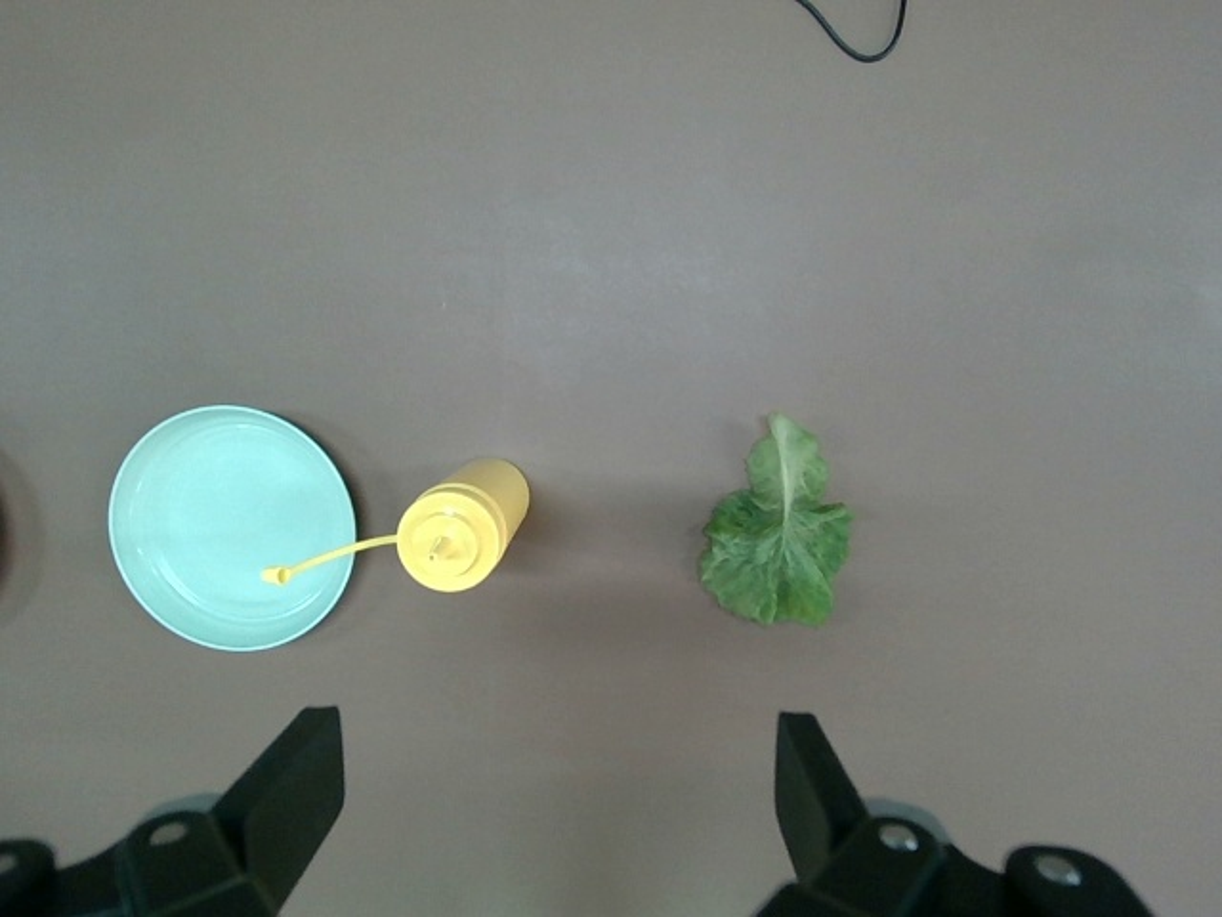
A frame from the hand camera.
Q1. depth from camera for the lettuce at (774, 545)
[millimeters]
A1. 584 millimeters

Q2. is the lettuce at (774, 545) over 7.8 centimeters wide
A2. yes

